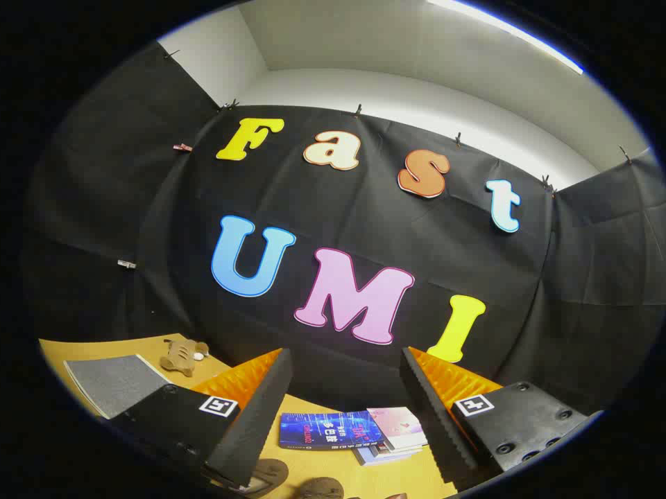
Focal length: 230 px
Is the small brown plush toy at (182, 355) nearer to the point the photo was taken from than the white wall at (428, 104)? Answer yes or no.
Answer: Yes.
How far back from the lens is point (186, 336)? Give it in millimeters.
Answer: 852 mm.
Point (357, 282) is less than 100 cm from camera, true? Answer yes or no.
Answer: Yes.
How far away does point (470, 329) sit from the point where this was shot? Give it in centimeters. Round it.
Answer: 73 cm.
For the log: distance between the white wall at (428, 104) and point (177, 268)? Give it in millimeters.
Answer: 1686 mm.
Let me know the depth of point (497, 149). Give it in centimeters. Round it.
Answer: 88 cm.
